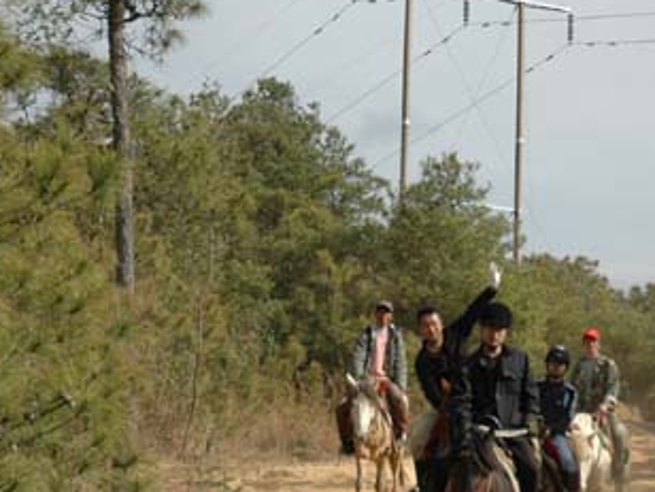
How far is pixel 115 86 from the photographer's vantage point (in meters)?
15.0

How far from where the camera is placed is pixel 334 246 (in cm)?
2836

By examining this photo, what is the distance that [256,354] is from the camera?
69.3ft

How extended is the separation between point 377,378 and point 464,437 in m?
5.44

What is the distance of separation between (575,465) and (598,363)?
2.93 m

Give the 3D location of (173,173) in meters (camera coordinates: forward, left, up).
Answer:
(21.01, 2.64, 1.24)

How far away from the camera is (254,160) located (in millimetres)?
39388

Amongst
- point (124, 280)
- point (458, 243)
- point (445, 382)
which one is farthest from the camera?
point (458, 243)

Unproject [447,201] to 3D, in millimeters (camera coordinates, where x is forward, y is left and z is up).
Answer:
(27159, -2733, 1017)

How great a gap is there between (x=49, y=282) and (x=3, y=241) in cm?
39

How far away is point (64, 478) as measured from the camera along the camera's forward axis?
6755mm

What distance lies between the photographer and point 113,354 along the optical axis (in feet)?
23.5

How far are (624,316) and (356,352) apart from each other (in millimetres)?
32304

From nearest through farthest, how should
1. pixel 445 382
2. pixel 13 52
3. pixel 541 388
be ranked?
pixel 13 52 < pixel 445 382 < pixel 541 388

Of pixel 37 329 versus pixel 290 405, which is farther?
pixel 290 405

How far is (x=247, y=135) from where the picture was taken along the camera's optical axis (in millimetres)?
39946

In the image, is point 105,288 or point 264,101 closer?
point 105,288

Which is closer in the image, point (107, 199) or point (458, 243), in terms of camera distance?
point (107, 199)

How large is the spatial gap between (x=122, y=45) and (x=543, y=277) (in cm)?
1933

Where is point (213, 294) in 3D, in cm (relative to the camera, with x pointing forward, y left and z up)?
(1850, 173, -75)

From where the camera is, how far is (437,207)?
1061 inches

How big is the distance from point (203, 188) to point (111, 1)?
258 inches

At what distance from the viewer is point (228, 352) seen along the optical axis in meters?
18.7
